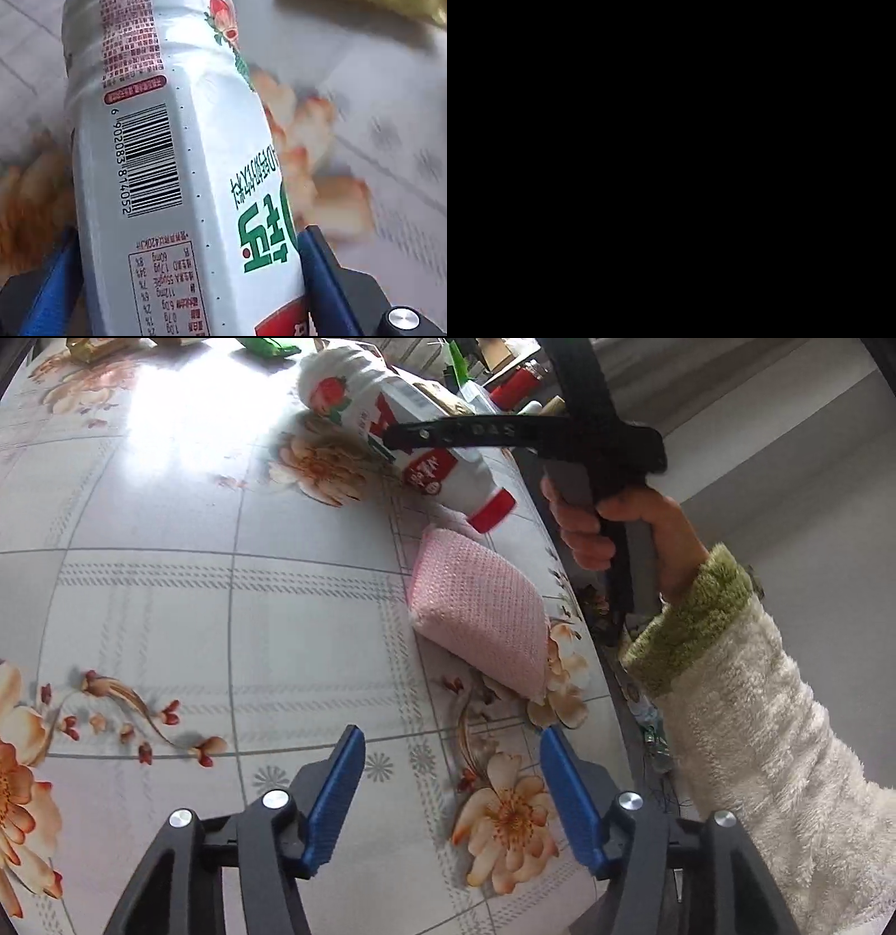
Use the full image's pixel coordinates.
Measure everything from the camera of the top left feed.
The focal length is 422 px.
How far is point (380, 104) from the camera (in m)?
0.174
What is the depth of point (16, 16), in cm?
21.7
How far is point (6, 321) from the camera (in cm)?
7.6
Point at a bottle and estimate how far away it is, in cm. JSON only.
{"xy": [184, 191], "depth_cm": 9.6}
